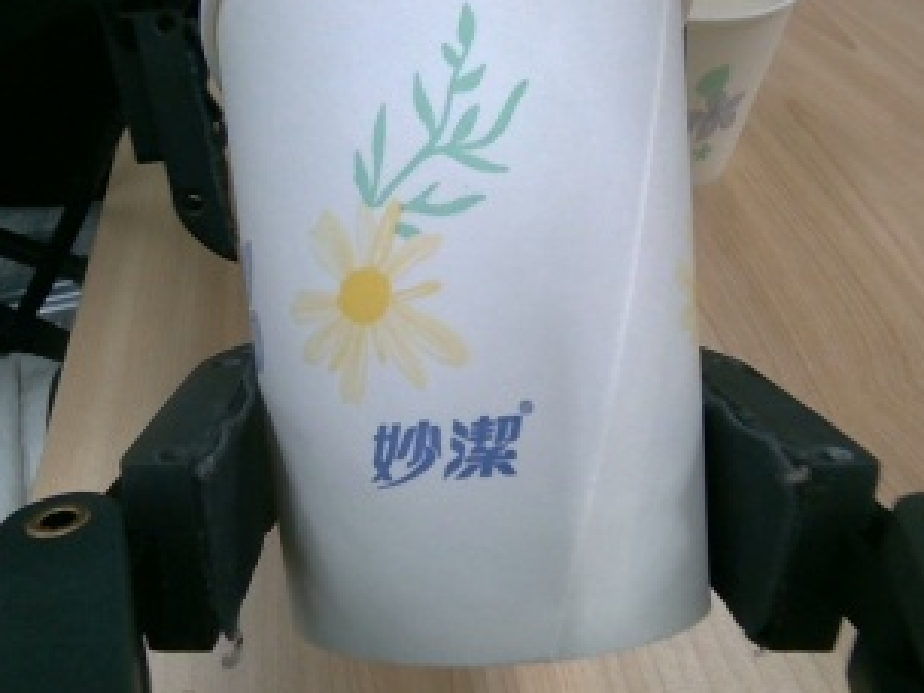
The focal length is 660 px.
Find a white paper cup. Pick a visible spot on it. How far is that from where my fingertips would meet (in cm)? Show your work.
Where the fingertips would meet: at (463, 405), depth ≈ 11.2 cm
White paper cup: at (460, 165), depth ≈ 6.7 cm
Forward = object depth - fingertip depth = 6.7 - 11.2 = -4.5 cm
Right of the fingertips ≈ -0.4 cm
Down from the fingertips ≈ -2.8 cm
Straight-line distance = sqrt(forward^2 + right^2 + down^2) = sqrt((-4.5)^2 + (-0.4)^2 + (-2.8)^2) = 5.3 cm
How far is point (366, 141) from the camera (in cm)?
6.8
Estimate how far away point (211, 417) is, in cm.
7.4
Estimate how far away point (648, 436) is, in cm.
7.2
